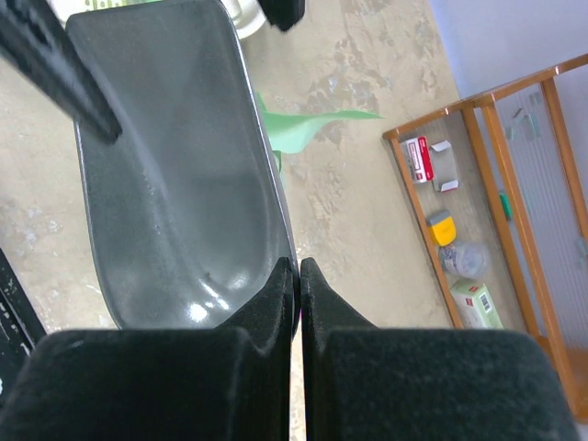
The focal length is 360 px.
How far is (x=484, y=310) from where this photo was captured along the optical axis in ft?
1.888

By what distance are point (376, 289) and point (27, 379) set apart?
557 mm

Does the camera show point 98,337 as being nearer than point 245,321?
Yes

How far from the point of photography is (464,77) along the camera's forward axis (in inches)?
24.51

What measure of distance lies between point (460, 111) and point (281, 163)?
34.1 cm

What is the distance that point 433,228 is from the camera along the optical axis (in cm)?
57.9

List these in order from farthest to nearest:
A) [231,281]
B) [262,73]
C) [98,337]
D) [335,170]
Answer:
1. [335,170]
2. [262,73]
3. [231,281]
4. [98,337]

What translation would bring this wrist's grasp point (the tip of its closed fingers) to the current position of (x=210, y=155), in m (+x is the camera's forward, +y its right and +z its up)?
(-0.012, -0.033, 0.042)

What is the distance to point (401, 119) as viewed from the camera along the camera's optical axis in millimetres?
586

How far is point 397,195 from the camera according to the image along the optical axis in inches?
22.82

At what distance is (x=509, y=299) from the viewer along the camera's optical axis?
0.673 m

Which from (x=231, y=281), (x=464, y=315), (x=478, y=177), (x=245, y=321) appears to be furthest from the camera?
(x=478, y=177)

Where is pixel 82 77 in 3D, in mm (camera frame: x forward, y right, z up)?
(72, -44, 30)

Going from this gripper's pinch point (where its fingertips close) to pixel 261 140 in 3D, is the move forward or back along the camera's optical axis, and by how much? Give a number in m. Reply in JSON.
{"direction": "back", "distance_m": 0.024}

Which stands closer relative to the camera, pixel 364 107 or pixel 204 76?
pixel 204 76

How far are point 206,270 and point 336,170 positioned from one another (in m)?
0.402

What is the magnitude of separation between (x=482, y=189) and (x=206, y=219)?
62.0 centimetres

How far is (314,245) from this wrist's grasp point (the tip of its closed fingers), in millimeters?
375

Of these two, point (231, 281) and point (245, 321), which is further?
point (231, 281)

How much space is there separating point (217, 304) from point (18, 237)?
35.3cm

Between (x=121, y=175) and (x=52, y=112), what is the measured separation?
356mm

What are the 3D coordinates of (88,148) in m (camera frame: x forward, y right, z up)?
(0.125, -0.074, 0.027)

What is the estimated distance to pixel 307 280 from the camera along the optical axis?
11.4 centimetres

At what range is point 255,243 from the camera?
15.6 centimetres

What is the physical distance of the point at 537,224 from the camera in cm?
49.9

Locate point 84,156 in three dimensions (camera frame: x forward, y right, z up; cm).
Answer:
(12.6, -7.6, 2.4)

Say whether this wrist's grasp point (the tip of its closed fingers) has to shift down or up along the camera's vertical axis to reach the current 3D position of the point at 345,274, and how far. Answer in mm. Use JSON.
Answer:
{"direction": "down", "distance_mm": 58}
